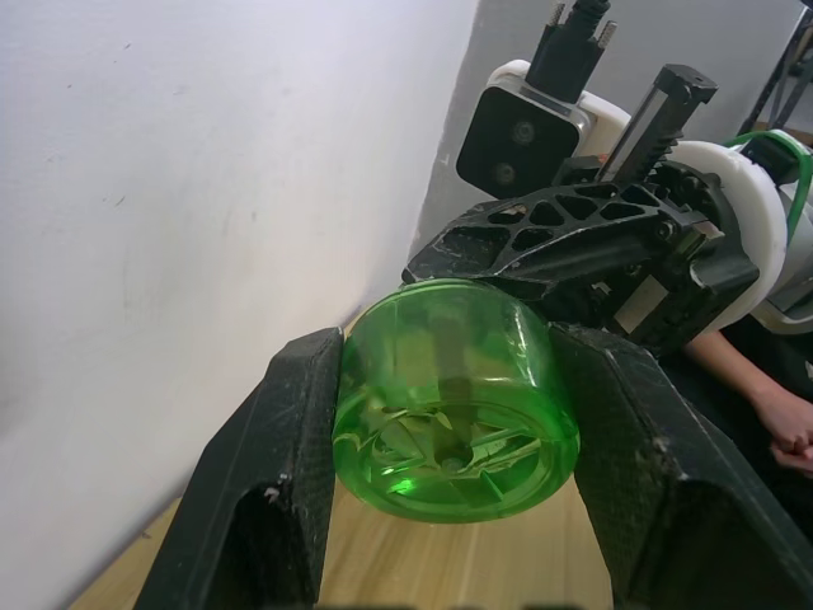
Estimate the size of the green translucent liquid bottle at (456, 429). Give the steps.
Physical size ≈ 4.7 cm
Endpoints: (456, 280), (456, 521)
Apparent size = 521 - 280 = 241 px
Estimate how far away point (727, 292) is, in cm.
13.2
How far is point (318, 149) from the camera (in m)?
0.378
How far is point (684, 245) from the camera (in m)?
0.127
